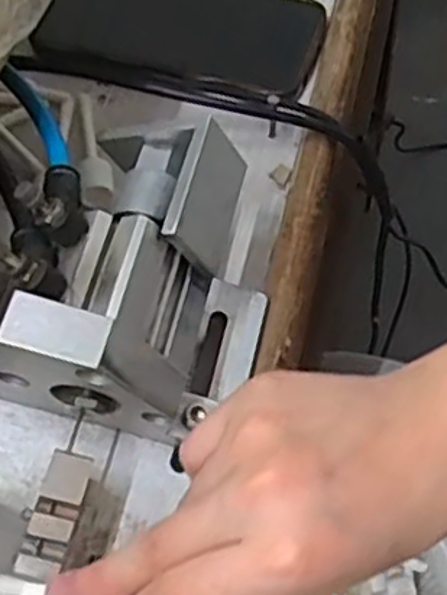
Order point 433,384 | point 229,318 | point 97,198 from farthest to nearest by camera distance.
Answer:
point 97,198 → point 229,318 → point 433,384

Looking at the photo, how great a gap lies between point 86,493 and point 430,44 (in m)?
1.458

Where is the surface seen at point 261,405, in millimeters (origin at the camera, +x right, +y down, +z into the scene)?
(13, 35, 275)

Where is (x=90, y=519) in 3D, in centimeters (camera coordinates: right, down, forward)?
(-5.2, 8.9, 34.9)

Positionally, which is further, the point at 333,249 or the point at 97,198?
the point at 333,249

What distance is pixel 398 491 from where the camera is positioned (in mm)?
262

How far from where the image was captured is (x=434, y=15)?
1611 millimetres

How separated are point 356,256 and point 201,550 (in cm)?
73.5

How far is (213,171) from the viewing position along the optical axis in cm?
36.2

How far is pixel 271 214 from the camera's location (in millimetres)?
449

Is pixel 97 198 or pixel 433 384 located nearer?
pixel 433 384

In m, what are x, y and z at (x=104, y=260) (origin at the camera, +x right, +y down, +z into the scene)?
(-0.045, -0.014, 0.332)

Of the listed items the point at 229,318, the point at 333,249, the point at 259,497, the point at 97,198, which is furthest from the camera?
the point at 333,249

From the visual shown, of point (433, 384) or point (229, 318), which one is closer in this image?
point (433, 384)

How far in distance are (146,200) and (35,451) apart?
0.372 ft

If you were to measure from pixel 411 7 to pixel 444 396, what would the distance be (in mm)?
1490

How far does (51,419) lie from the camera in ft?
1.190

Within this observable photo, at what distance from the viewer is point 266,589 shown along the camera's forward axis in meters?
0.248

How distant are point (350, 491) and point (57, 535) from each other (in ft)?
0.381

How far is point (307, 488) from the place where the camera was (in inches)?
9.97

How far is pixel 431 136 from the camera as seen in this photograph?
1.369 metres

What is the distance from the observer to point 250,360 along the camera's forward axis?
390 millimetres
